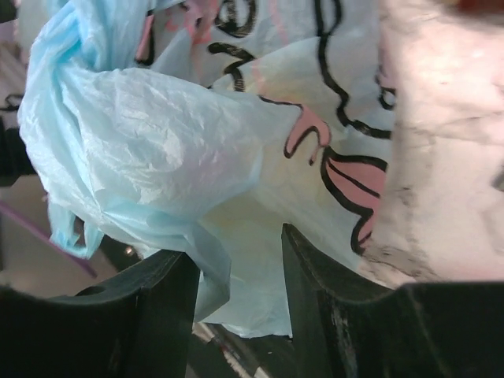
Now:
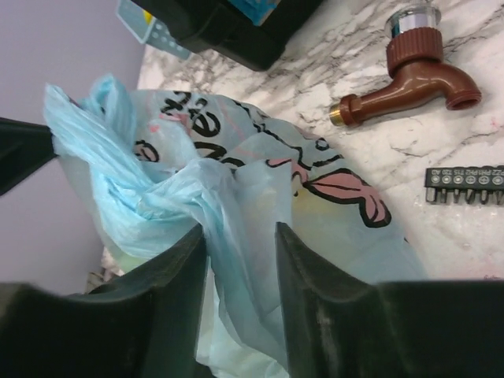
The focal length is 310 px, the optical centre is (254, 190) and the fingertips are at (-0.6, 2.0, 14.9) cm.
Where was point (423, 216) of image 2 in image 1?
[472, 196]
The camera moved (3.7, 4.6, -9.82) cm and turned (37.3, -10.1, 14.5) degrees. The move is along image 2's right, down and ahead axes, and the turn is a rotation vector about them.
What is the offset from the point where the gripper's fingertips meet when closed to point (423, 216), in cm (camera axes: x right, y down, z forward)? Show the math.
Same point in image 1: (472, 196)
Lens distortion: small
Without the rotation = (472, 196) rotated by (-37.3, 10.1, -14.5) degrees = (652, 359)
Shift in x = 652 - 423 = 229 px
Pixels from centre = 652 - 254 = 398 px
Depth = (focal length * move right - pixels from centre * move ahead) / shift = (310 * 3.7 - 398 * (-9.82)) / 229 = (1147 - (-3908.36)) / 229 = 5055.36 / 229 = 22.1 cm
Right of the camera ≈ 12.2 cm
Down from the camera ≈ 1.9 cm
Offset = (right, down, depth) - fingertips = (12.2, 1.9, 22.1) - (-0.6, 2.0, 14.9) = (12.8, -0.1, 7.2) cm
Between the fingers? no
